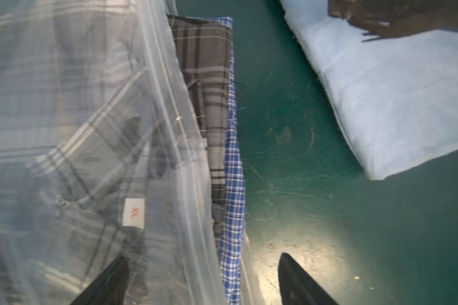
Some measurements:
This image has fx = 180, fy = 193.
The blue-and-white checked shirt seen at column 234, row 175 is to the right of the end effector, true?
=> yes
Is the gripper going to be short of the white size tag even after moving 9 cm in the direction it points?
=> no
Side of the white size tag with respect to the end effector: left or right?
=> Left, I think.
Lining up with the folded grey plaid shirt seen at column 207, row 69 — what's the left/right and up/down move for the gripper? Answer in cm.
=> Slide 0.3 cm to the right and 7.1 cm up.
